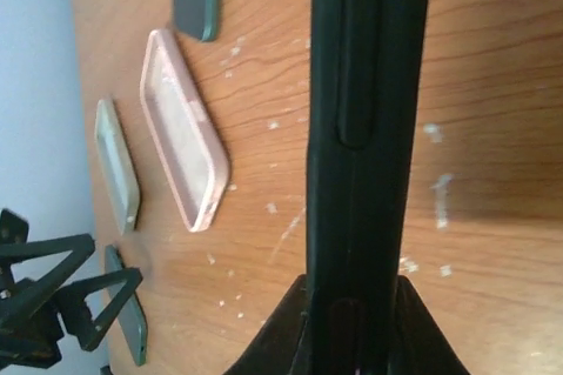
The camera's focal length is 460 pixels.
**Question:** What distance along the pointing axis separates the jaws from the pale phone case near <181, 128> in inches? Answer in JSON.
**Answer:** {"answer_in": 9.3}

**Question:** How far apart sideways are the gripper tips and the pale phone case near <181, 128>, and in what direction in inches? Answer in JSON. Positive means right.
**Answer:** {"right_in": -5.1}

